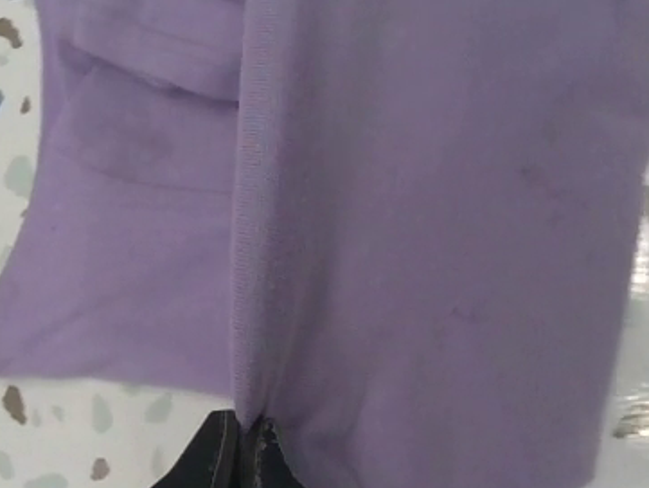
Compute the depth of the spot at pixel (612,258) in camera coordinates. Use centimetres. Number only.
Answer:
28
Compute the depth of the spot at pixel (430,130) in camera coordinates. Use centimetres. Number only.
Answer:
27
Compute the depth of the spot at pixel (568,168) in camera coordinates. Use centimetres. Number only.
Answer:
28
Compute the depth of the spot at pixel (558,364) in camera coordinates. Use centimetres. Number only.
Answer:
27
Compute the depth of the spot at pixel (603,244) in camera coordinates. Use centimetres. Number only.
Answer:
28
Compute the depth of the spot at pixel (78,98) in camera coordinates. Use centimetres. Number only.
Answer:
31
